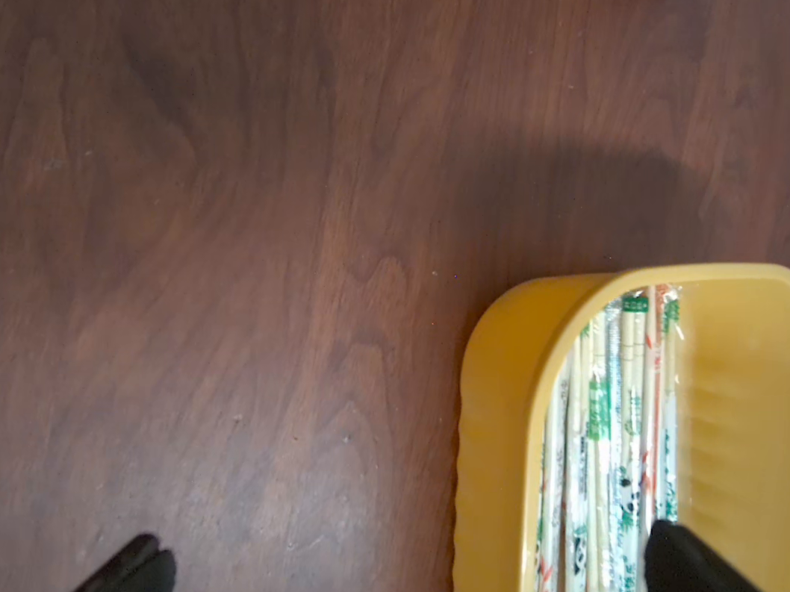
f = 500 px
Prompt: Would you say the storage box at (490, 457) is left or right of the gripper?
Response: right

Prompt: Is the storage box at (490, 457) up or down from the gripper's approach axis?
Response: down

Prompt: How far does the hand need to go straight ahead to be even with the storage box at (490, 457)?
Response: 7.0 cm

